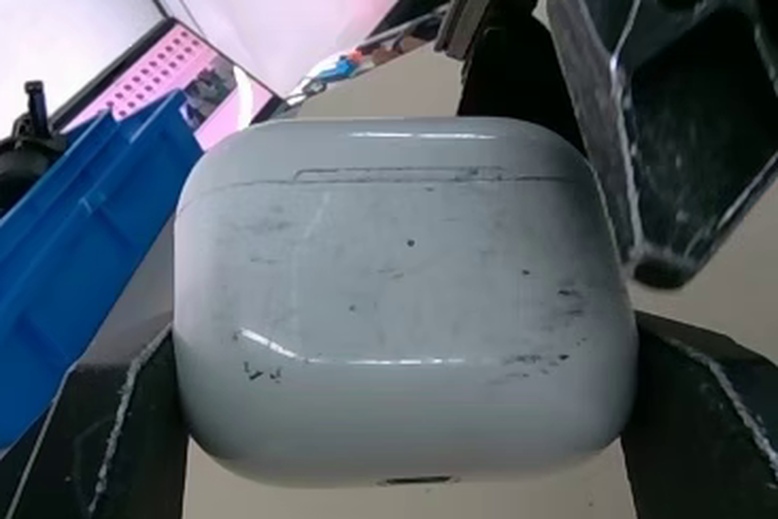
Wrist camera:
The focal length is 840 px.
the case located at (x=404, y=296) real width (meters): 0.048
